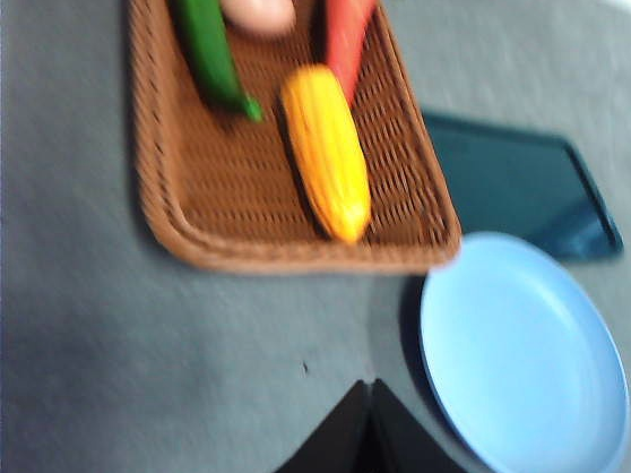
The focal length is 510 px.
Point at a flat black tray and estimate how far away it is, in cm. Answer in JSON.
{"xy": [515, 183], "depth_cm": 50.7}
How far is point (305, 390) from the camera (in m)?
0.30
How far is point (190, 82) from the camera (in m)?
0.35
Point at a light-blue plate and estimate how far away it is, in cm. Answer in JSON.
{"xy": [523, 362], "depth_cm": 40.5}
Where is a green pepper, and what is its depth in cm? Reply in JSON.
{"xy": [213, 53], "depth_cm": 34.4}
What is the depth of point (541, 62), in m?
0.66
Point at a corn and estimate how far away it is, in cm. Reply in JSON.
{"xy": [325, 153], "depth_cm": 33.6}
